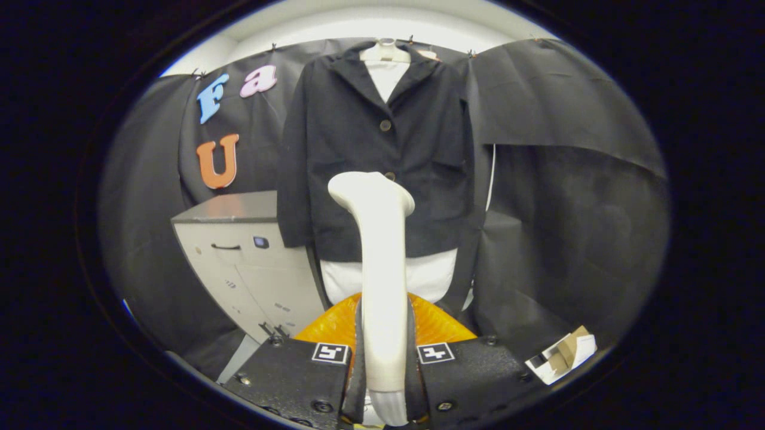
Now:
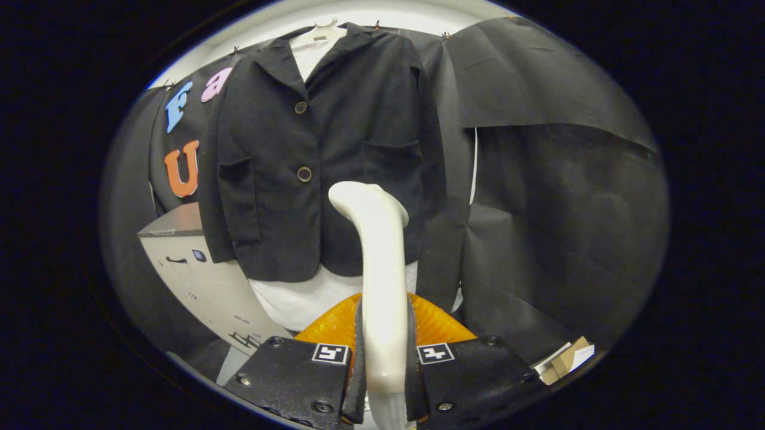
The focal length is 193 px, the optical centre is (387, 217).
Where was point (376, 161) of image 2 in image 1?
[438, 173]
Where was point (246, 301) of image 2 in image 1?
[299, 288]
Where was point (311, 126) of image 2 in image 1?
[395, 142]
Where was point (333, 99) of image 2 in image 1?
[409, 123]
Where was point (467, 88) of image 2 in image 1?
[490, 109]
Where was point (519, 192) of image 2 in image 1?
[528, 200]
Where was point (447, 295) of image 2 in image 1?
[461, 293]
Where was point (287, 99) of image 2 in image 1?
[372, 115]
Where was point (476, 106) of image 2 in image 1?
[496, 124]
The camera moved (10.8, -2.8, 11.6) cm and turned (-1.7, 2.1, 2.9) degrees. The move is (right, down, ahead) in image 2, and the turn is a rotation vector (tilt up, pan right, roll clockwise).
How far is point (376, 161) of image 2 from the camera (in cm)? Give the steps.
Match in image 1: (438, 173)
Lens distortion: too large to triangulate
Depth ~ 28.2 cm
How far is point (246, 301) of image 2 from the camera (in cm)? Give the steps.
Match in image 1: (299, 288)
Lens distortion: too large to triangulate
Depth ~ 34.6 cm
